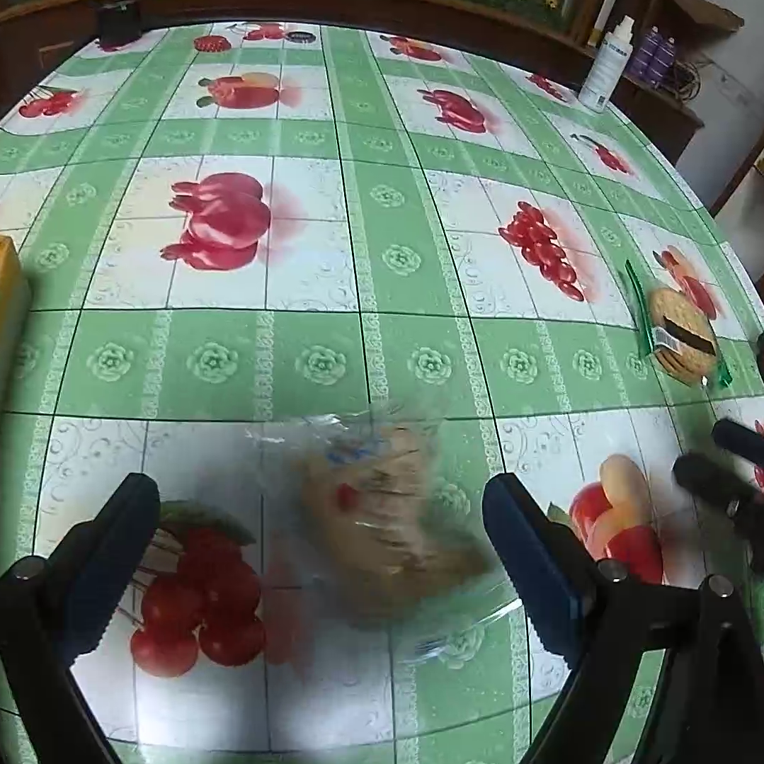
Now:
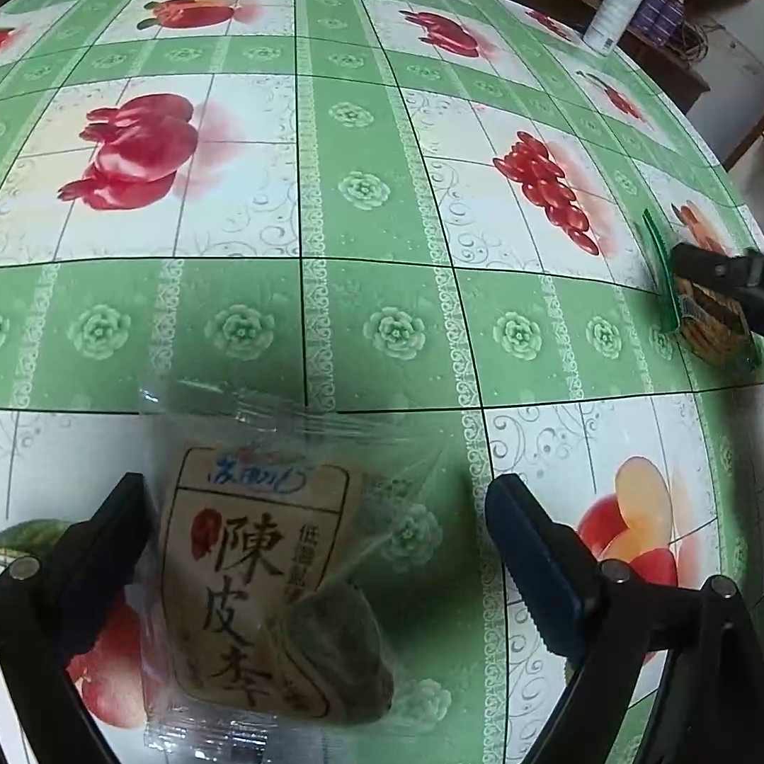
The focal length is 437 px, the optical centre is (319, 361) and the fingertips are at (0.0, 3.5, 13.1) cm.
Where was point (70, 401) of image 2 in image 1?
[193, 414]
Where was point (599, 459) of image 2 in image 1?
[586, 455]
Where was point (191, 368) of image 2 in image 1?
[285, 391]
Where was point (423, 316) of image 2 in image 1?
[449, 354]
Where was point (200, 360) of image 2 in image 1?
[291, 385]
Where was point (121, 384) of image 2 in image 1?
[234, 402]
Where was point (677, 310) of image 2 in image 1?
[651, 340]
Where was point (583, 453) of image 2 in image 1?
[572, 451]
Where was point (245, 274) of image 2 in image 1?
[320, 323]
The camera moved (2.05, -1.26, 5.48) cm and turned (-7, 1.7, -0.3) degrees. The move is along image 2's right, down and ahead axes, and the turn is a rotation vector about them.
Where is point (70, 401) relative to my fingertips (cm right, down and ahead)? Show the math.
In image 1: (193, 414)
Lens distortion: too large to triangulate
Depth by eye ~ 12.1 cm
Right of the camera ~ -7.8 cm
Down from the camera ~ 1.2 cm
Offset = (right, down, depth) - fingertips = (-7.8, 1.2, 12.1) - (0.0, 3.5, 13.1) = (-7.8, -2.3, -1.0) cm
Would closing now pinch that exact spot? no
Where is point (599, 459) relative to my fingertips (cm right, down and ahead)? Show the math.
In image 1: (586, 455)
Lens distortion: large, but it has little effect on this depth
Corrected for the turn = (586, 455) rotated by (7, -1.7, 0.3) degrees = (563, 400)
Parallax in y = 400 - 459 = -59 px
Pixels from centre = 400 - 361 = 39 px
Depth = (focal length * move down - pixels from centre * move ahead) / parallax = (437 * (-1.26) - 39 * 5.48) / (-59) = (-550.62 - 213.72) / (-59) = -764.34 / (-59) = 13.0 cm
Right of the camera ~ 10.0 cm
Down from the camera ~ 3.5 cm
Offset = (right, down, depth) - fingertips = (10.0, 3.5, 13.0) - (0.0, 3.5, 13.1) = (10.0, 0.0, -0.1) cm
Would closing now pinch that exact spot? no
